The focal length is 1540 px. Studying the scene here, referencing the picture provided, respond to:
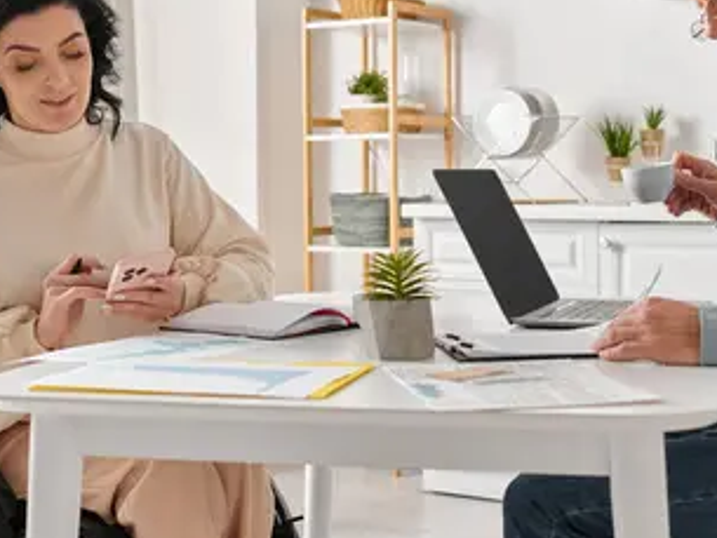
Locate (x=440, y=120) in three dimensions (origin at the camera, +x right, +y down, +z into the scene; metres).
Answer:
(0.26, -0.46, 4.81)

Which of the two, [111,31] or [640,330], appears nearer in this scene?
[640,330]

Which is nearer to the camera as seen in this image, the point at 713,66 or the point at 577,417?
the point at 577,417

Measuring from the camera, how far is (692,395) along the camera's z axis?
55.7 inches

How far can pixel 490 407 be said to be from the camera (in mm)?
1375

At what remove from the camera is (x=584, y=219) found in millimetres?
4038

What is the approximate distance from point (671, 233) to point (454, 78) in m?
1.23

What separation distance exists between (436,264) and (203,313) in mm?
2314

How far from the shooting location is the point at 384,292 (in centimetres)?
172

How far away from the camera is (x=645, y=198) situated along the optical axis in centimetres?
217

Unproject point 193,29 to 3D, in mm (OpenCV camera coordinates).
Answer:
(-543, -793, 5132)

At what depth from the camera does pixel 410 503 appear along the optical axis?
426 centimetres

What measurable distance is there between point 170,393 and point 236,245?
0.96 meters

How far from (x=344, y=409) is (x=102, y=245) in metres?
0.98

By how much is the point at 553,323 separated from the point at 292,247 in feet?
10.7

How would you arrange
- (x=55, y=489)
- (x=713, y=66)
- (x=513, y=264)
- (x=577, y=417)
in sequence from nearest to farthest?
1. (x=577, y=417)
2. (x=55, y=489)
3. (x=513, y=264)
4. (x=713, y=66)

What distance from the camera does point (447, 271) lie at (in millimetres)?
4286

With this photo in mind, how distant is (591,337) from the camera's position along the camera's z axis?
5.79ft

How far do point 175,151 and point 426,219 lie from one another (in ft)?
6.35

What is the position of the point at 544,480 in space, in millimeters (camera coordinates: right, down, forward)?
(214, 244, 1776)

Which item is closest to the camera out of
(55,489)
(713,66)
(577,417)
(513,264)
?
(577,417)

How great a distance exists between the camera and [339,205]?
4754mm
